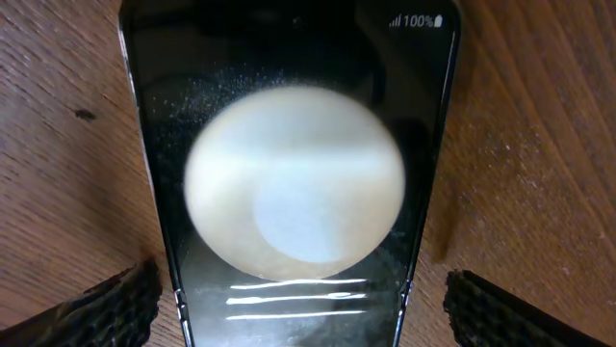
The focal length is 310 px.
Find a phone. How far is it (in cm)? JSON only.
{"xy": [213, 51], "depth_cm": 7.3}
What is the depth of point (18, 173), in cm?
8.5
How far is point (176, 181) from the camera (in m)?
0.085
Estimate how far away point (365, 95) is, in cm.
7.9
